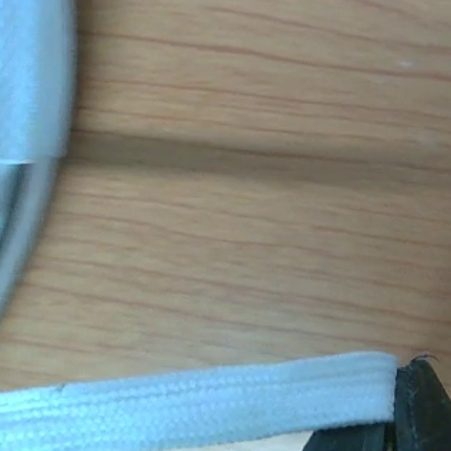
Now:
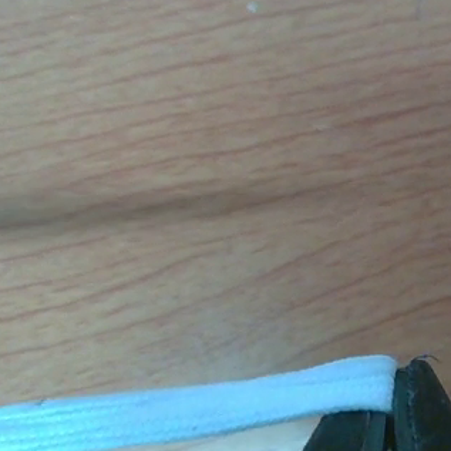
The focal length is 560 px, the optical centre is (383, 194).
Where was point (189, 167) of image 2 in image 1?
out of view
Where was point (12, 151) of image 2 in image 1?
[416, 239]
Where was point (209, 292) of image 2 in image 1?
out of view
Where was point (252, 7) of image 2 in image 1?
out of view
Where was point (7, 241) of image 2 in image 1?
[381, 324]
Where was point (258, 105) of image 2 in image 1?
out of view
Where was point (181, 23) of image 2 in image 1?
out of view
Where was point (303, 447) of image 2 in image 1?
on the gripper
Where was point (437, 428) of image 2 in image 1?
on the gripper
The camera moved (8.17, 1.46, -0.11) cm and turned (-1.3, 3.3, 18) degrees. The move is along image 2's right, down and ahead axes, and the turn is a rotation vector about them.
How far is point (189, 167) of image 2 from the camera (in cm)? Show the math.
Match in image 1: out of view, so can't triangulate
Depth: about 11.4 cm
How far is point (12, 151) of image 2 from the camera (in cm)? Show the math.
Match in image 1: (416, 239)
Lens distortion: too large to triangulate
Depth: about 11.8 cm
